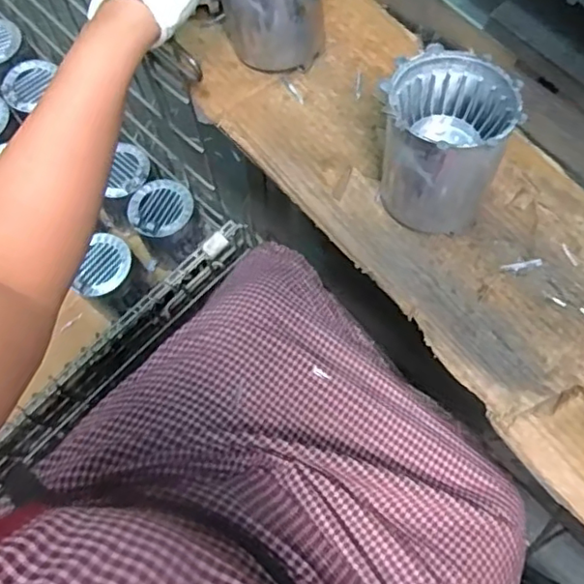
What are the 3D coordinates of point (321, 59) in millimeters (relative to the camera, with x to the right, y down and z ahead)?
(29, -224, 547)

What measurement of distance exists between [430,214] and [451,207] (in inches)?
0.65

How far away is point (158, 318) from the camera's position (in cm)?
88.3

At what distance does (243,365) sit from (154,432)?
0.117 meters

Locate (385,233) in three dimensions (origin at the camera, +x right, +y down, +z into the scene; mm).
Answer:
(79, -52, 498)

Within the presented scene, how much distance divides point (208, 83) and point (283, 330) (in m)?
0.281

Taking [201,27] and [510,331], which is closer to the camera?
[510,331]

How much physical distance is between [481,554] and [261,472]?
0.226 m

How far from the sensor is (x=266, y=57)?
521mm

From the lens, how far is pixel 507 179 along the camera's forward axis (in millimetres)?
519

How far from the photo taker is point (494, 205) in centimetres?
51.1

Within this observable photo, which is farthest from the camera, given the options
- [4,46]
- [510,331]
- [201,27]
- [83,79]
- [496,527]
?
[4,46]

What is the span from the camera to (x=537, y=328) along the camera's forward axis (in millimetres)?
479

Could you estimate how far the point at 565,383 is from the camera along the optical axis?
18.38 inches

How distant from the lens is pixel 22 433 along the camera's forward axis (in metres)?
0.850

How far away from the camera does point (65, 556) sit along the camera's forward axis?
276 millimetres

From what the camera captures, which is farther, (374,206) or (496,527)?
(496,527)

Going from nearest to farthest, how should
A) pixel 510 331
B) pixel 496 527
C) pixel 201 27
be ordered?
pixel 510 331, pixel 201 27, pixel 496 527

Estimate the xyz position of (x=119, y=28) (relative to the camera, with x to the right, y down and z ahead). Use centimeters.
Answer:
(-11.7, -18.1, 39.1)

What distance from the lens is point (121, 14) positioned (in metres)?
0.392

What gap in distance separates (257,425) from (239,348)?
88 millimetres

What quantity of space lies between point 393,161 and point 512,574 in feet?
1.425
